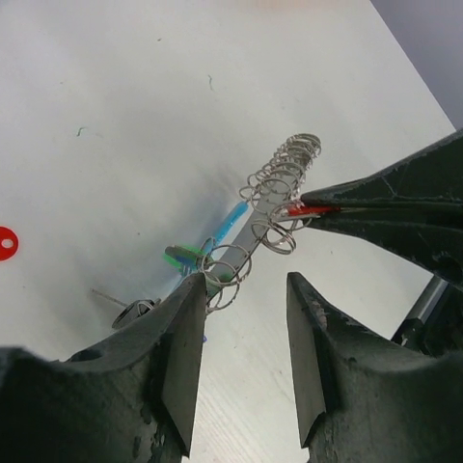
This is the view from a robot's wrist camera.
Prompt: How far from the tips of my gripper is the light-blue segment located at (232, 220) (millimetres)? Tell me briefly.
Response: The gap is 163 millimetres.

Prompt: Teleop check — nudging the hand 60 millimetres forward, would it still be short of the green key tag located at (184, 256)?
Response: Yes

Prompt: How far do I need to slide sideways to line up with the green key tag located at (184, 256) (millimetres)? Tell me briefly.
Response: It comes to 45 millimetres left.

